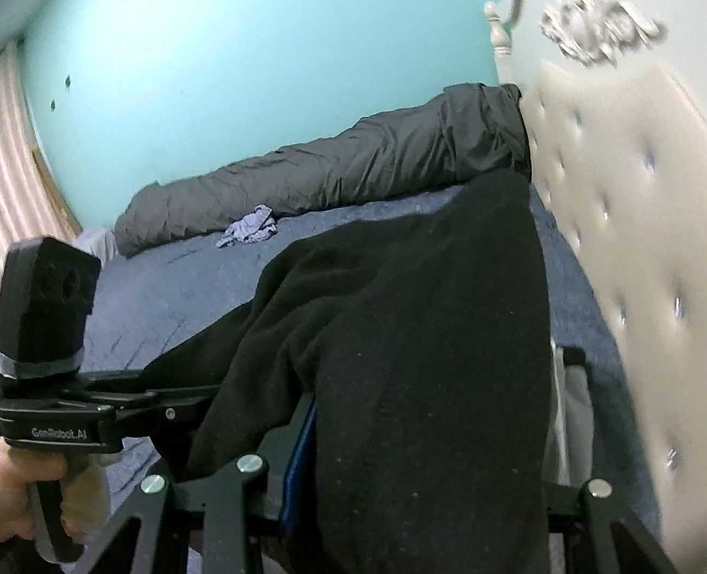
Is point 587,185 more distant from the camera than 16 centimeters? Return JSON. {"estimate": true}
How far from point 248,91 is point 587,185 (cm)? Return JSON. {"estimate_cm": 122.4}
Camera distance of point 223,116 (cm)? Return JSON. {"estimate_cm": 118.2}
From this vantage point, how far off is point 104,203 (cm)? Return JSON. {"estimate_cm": 160.1}
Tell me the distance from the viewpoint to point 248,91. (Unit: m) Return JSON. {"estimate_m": 1.107}
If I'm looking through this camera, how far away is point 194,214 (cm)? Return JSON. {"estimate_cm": 114.4}
